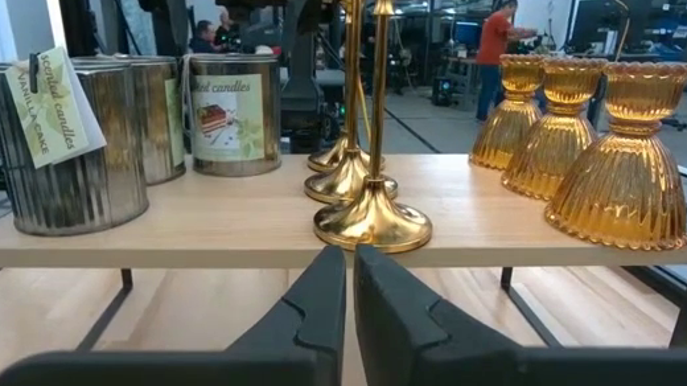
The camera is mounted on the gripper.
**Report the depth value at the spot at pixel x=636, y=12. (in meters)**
~4.18 meters

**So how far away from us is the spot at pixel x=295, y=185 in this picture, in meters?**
~0.32 meters

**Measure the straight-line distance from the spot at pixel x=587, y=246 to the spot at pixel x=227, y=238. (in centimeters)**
~19 centimeters

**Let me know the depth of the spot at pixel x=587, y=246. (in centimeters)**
~24 centimeters

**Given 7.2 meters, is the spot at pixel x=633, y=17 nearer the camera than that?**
yes

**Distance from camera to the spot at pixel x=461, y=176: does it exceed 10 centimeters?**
yes

